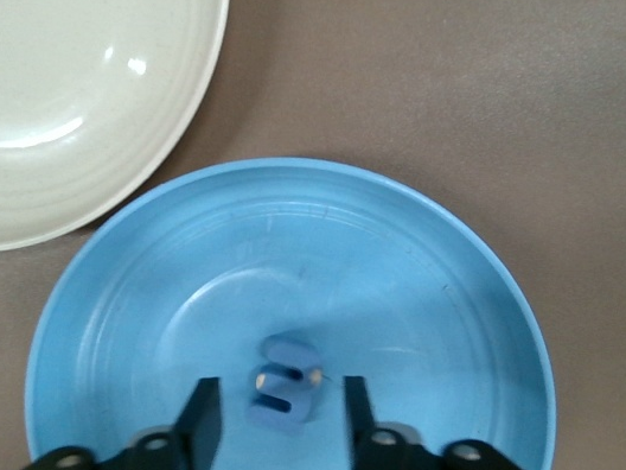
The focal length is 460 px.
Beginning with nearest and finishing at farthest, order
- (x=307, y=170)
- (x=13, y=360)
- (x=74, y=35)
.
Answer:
(x=307, y=170)
(x=74, y=35)
(x=13, y=360)

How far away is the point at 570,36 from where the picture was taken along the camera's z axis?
0.175 m

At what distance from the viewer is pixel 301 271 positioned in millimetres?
186

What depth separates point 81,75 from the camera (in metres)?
0.182

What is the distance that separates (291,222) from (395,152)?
50mm

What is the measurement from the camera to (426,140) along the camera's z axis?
182 mm

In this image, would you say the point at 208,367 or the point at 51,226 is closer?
the point at 51,226

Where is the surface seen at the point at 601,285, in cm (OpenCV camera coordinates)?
(11.8, 2.1, 18.6)

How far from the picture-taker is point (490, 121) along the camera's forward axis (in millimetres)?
180

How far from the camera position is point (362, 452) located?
4.30 inches

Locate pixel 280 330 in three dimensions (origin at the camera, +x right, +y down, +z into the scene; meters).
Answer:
(-0.013, 0.039, 0.189)

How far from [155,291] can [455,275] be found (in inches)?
4.69

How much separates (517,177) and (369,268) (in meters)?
0.069

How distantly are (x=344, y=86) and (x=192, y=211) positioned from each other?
0.077 meters

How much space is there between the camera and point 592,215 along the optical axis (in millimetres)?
183

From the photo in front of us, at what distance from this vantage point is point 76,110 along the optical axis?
0.183 m
